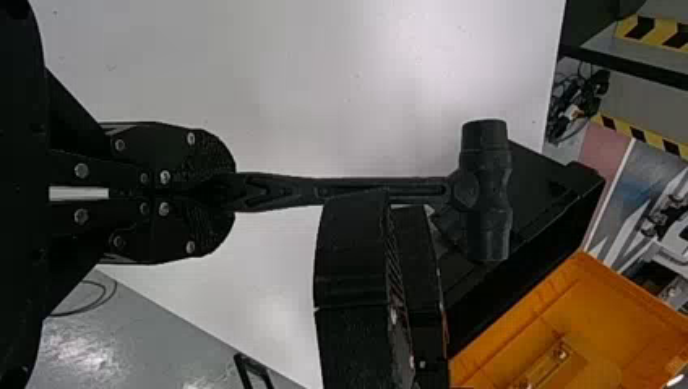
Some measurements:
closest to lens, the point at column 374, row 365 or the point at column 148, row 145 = The point at column 374, row 365
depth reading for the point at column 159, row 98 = 256 mm
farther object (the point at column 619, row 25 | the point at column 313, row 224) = The point at column 619, row 25
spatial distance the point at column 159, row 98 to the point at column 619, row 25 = 2611 mm
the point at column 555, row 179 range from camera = 442 mm
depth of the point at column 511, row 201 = 445 mm
